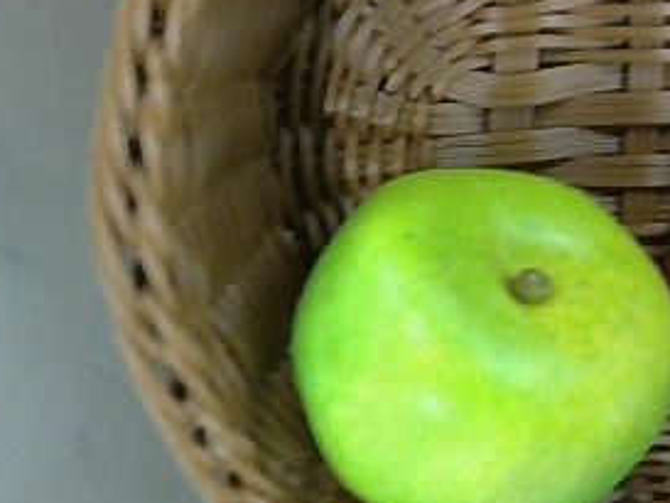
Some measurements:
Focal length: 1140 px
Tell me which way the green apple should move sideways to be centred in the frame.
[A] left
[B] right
[A] left
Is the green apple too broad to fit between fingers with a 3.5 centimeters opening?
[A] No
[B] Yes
[B] Yes
